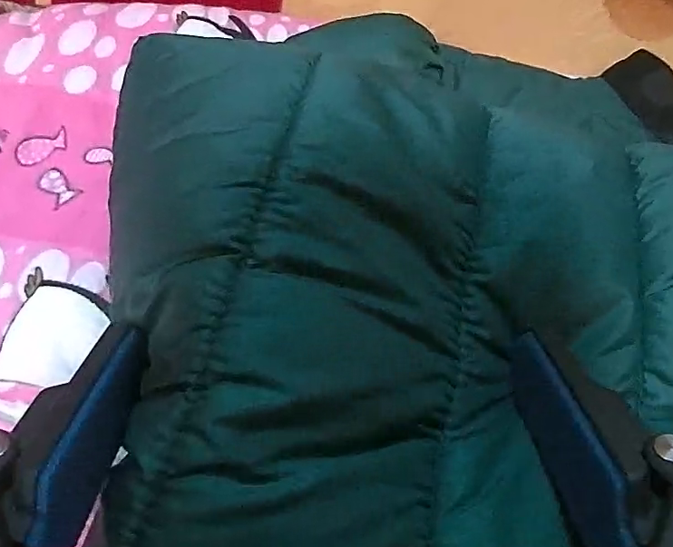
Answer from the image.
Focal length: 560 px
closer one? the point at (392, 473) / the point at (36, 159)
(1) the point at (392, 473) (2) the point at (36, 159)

1

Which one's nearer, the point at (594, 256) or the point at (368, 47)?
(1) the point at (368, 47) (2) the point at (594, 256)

2

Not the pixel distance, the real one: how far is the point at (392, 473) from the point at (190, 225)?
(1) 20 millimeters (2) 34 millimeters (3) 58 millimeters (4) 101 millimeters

3

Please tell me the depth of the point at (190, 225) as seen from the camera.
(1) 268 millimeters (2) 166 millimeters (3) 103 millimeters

3

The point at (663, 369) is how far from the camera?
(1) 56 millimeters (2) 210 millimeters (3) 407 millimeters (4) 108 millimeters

4

